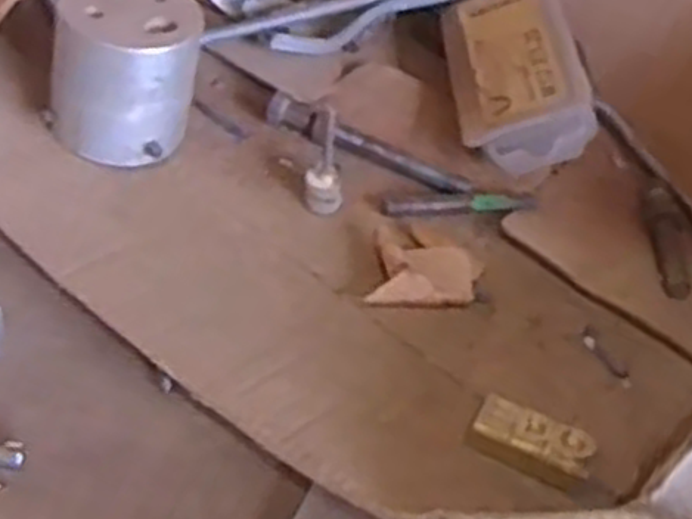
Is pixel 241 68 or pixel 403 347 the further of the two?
pixel 241 68

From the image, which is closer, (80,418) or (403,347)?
(80,418)

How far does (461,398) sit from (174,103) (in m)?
0.135

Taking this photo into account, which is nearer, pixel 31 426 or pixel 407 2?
pixel 31 426

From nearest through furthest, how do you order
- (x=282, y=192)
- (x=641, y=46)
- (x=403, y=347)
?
(x=403, y=347), (x=282, y=192), (x=641, y=46)

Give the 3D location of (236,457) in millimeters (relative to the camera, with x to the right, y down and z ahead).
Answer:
(-31, 56, 302)

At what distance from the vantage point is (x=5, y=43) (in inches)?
14.50

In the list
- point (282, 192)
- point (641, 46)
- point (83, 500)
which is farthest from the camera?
point (641, 46)

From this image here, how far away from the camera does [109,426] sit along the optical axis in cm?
30.0

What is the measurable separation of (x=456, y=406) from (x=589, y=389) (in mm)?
43

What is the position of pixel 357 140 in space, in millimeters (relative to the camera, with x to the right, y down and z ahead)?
(4, -43, 380)

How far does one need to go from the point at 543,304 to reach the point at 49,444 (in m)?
0.161

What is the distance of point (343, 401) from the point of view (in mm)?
306

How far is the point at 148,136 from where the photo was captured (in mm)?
355

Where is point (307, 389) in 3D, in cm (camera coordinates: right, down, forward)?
(-1.1, 3.7, 30.6)

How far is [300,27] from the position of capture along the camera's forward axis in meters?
0.420

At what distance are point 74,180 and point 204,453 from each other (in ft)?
0.359

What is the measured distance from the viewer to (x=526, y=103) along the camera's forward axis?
1.237ft

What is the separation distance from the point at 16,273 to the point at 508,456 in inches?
6.25

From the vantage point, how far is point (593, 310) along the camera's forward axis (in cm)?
34.9

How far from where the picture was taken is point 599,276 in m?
0.356

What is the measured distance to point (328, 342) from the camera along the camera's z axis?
1.069 ft

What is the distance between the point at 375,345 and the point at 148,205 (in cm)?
9.0
